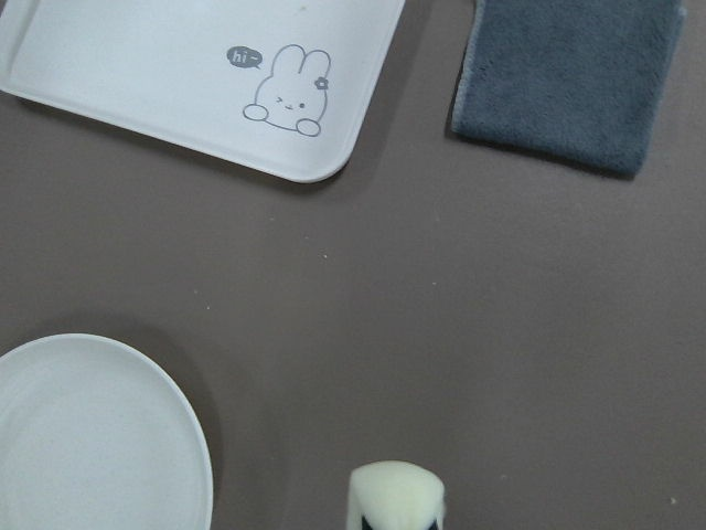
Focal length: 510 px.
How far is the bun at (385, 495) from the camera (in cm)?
16.5
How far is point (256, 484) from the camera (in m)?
0.328
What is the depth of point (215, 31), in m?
0.383
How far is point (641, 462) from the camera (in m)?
0.296
